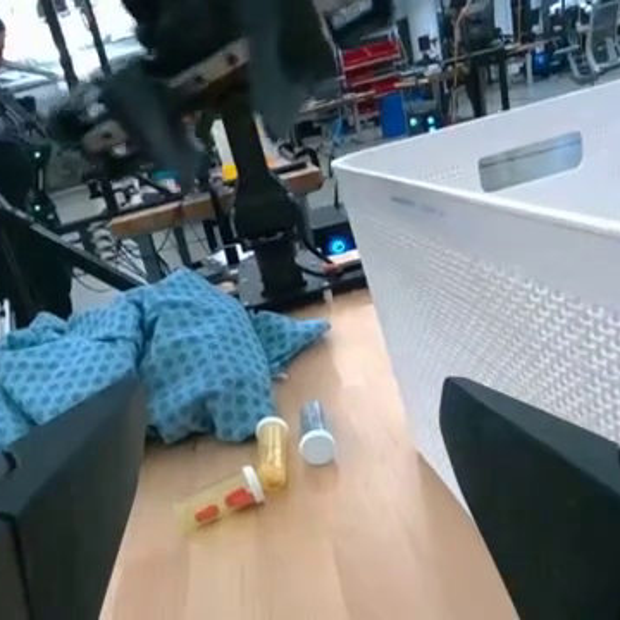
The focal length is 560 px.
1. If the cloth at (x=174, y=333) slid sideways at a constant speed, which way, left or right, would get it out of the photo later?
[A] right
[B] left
A
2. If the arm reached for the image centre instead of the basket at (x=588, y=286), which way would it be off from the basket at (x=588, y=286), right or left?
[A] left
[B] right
A
